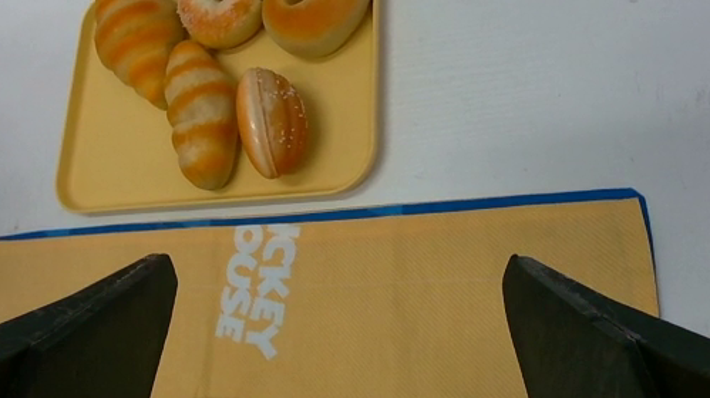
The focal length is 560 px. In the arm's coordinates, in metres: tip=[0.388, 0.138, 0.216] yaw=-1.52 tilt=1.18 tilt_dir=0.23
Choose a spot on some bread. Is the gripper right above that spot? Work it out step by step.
Bread: pixel (138, 27)
Going straight down, the gripper lands at: (482, 314)
Error right in the image: about -0.253 m
Error up in the image: about 0.237 m
Image right, in the arm's axes = (cos(yaw), sin(yaw)) = (cos(-1.52), sin(-1.52)) = (0.051, -0.999)
Image up, in the arm's axes = (-sin(yaw), cos(yaw)) = (0.999, 0.051)
Move = error right * image right + error up * image up = -0.253 * (0.051, -0.999) + 0.237 * (0.999, 0.051) = (0.224, 0.265) m
New position = tip + move = (0.388, 0.138) + (0.224, 0.265) = (0.612, 0.403) m
Length of the move = sqrt(0.224^2 + 0.265^2) = 0.347 m
Lined up (within 0.02 m)? 0.347 >= 0.02, so no
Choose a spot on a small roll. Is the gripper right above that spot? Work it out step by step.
Small roll: pixel (269, 101)
Going straight down, the gripper lands at: (482, 314)
Error right in the image: about -0.123 m
Error up in the image: about 0.142 m
Image right, in the arm's axes = (cos(yaw), sin(yaw)) = (cos(-1.52), sin(-1.52)) = (0.051, -0.999)
Image up, in the arm's axes = (-sin(yaw), cos(yaw)) = (0.999, 0.051)
Move = error right * image right + error up * image up = -0.123 * (0.051, -0.999) + 0.142 * (0.999, 0.051) = (0.136, 0.130) m
New position = tip + move = (0.388, 0.138) + (0.136, 0.130) = (0.524, 0.268) m
Length of the move = sqrt(0.136^2 + 0.130^2) = 0.188 m
Lined up (within 0.02 m)? 0.188 >= 0.02, so no
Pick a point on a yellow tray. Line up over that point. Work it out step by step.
Yellow tray: pixel (117, 161)
Going straight down, the gripper lands at: (482, 314)
Error right in the image: about -0.305 m
Error up in the image: about 0.142 m
Image right, in the arm's axes = (cos(yaw), sin(yaw)) = (cos(-1.52), sin(-1.52)) = (0.051, -0.999)
Image up, in the arm's axes = (-sin(yaw), cos(yaw)) = (0.999, 0.051)
Move = error right * image right + error up * image up = -0.305 * (0.051, -0.999) + 0.142 * (0.999, 0.051) = (0.126, 0.312) m
New position = tip + move = (0.388, 0.138) + (0.126, 0.312) = (0.514, 0.450) m
Length of the move = sqrt(0.126^2 + 0.312^2) = 0.336 m
Lined up before the move (within 0.02 m)? 0.336 >= 0.02, so no
